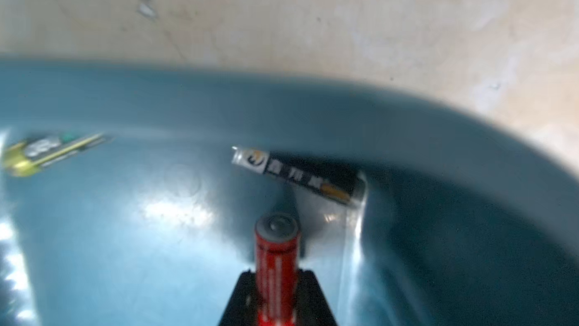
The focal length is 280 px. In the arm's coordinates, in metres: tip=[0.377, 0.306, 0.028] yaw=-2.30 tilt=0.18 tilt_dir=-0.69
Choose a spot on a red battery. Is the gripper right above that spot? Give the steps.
Red battery: at (277, 247)
Spot straight below the gripper: (277, 291)
Offset right in the picture ~ -0.001 m
Offset up in the picture ~ 0.025 m
Picture right, in the arm's axes = (cos(yaw), sin(yaw)) = (cos(-2.30), sin(-2.30)) = (-0.666, -0.746)
Picture up, in the arm's axes = (-sin(yaw), cos(yaw)) = (0.746, -0.666)
Move = offset right * picture right + offset up * picture up = -0.001 * (-0.666, -0.746) + 0.025 * (0.746, -0.666) = (0.019, -0.016) m
Goal = tip + move = (0.377, 0.306) + (0.019, -0.016) = (0.396, 0.290) m
Length of the move = sqrt(0.019**2 + (-0.016)**2) = 0.025 m
Lined up (within 0.02 m)? 0.025 >= 0.02, so no
